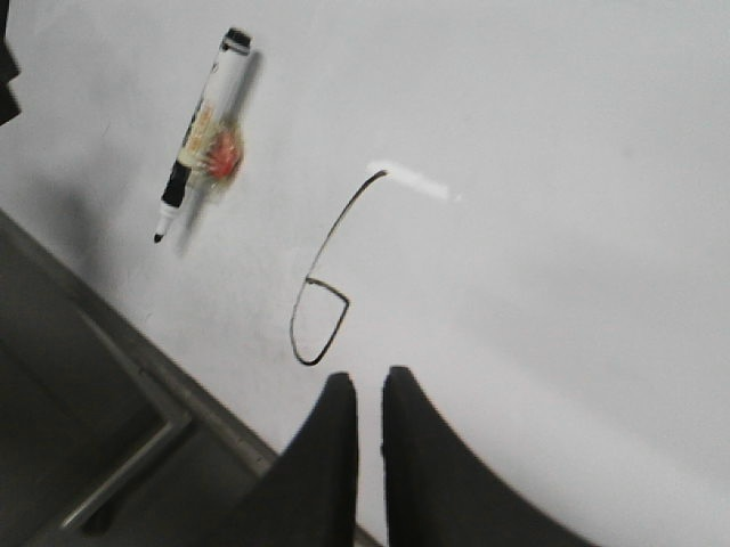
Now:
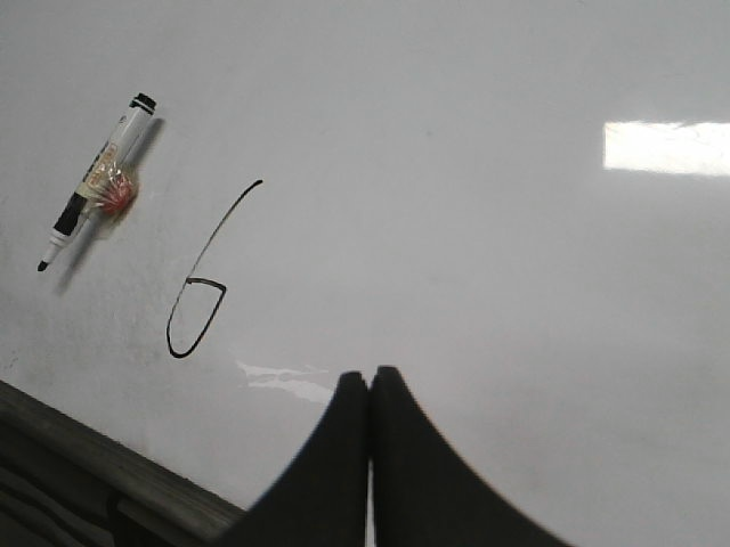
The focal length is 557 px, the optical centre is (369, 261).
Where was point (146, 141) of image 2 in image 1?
[245, 84]
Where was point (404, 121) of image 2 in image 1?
[588, 124]
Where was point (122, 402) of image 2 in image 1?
[254, 393]
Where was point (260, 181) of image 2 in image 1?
[383, 173]
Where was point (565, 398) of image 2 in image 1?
out of view
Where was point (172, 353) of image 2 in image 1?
[298, 358]
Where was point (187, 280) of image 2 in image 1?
[307, 280]
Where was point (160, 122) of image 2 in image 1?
[258, 57]
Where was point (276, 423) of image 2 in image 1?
hidden
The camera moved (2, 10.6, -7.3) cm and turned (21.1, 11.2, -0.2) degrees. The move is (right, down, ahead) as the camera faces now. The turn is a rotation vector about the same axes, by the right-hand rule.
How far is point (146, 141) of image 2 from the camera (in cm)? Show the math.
Match in image 1: (245, 84)
Lens distortion: small
Without the rotation = (245, 84) rotated by (-21.1, -11.2, 0.2) degrees = (132, 290)
Shift in y = 290 - 141 = 149 px
Pixels from centre = 290 - 261 = 29 px
Depth = (focal length * move down - pixels from centre * move ahead) / shift = (557 * 10.6 - 29 * (-7.3)) / 149 = (5904.2 - (-211.7)) / 149 = 6115.9 / 149 = 41.0 cm
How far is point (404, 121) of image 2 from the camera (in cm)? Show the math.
Match in image 1: (588, 124)
Lens distortion: small
Without the rotation = (588, 124) rotated by (-21.1, -11.2, 0.2) degrees = (466, 335)
Shift in y = 335 - 121 = 214 px
Pixels from centre = 335 - 261 = 74 px
Depth = (focal length * move down - pixels from centre * move ahead) / shift = (557 * 10.6 - 74 * (-7.3)) / 214 = (5904.2 - (-540.2)) / 214 = 6444.4 / 214 = 30.1 cm
